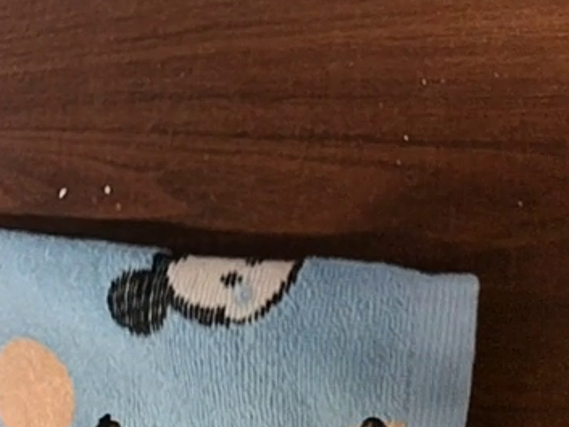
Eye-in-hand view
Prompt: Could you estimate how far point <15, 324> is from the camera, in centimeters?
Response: 18.2 cm

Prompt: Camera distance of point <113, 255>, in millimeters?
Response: 161 mm

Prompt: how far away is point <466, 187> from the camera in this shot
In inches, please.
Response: 5.5 in

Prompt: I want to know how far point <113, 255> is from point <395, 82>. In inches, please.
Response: 3.9 in

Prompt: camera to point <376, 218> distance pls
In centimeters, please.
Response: 14.9 cm

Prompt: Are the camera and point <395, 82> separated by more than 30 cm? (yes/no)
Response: no

